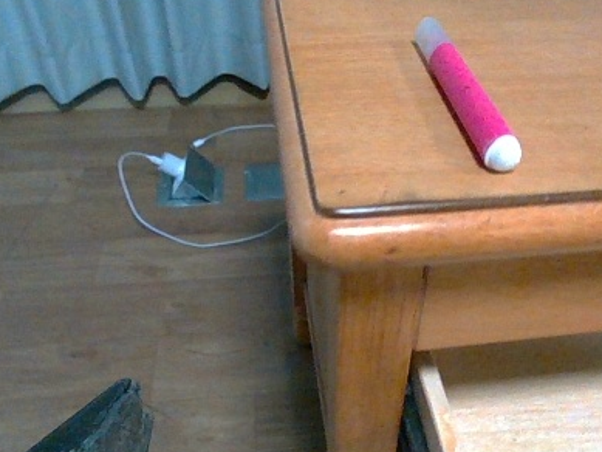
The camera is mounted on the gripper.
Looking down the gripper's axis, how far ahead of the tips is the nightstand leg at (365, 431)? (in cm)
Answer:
18.1
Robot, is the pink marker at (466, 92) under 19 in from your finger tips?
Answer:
yep
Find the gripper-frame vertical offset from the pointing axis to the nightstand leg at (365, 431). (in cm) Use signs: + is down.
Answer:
17.6
